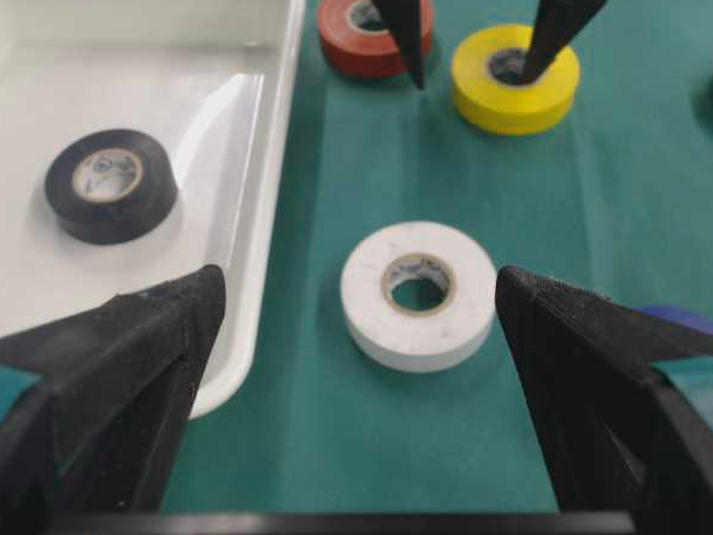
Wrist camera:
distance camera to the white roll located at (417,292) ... 15 inches
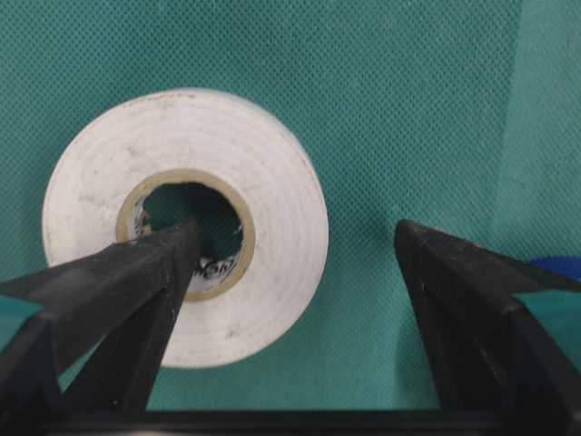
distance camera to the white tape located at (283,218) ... 6 inches
